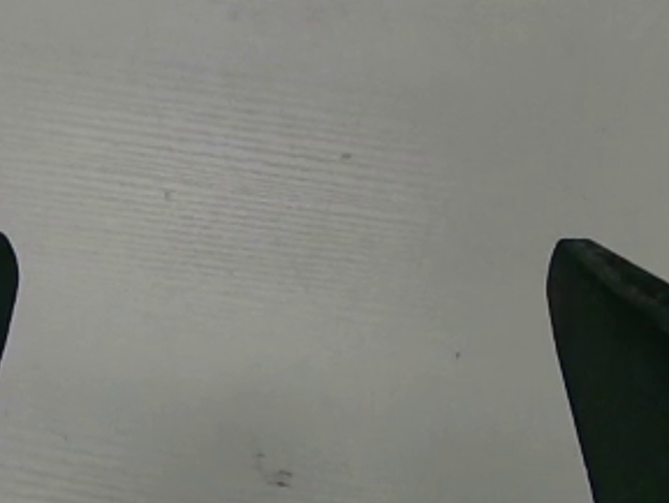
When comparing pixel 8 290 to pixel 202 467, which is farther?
pixel 202 467

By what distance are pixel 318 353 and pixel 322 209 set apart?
0.057 m

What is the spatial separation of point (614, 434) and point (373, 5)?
11.21 inches

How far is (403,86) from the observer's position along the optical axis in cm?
37.6

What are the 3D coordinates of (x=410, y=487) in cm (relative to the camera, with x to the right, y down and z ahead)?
(3.0, 9.2, 36.7)

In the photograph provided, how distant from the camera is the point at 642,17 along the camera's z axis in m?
0.389

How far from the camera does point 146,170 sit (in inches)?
14.24

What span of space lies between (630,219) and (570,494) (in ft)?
0.377

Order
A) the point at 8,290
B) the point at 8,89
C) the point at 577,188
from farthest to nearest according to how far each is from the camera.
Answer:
1. the point at 577,188
2. the point at 8,89
3. the point at 8,290

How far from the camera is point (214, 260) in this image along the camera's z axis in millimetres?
363

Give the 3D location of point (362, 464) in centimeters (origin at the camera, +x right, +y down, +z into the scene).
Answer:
(1.1, 8.2, 36.5)

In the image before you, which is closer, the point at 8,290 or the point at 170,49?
the point at 8,290

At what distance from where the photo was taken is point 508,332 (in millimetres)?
375

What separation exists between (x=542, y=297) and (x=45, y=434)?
8.04 inches

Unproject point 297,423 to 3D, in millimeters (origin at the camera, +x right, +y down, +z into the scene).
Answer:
(-15, 66, 363)

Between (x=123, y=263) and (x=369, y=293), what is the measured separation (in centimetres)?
9.8

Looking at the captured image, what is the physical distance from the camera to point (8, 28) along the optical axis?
35.8 centimetres

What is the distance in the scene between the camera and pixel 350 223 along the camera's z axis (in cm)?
37.0

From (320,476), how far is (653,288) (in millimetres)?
262

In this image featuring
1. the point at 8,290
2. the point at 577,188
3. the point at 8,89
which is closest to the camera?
the point at 8,290

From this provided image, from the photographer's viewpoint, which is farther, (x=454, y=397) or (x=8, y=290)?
(x=454, y=397)

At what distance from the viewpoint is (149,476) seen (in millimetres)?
355

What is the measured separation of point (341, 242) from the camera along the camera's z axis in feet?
1.211
